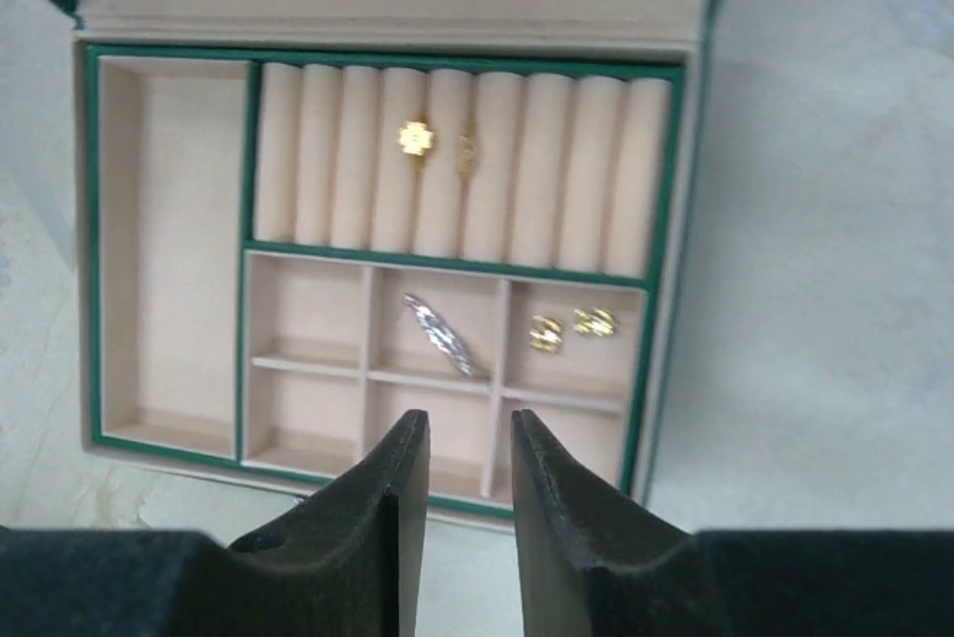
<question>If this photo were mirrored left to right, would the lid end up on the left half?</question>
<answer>yes</answer>
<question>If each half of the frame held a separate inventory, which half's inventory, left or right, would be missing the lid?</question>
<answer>left</answer>
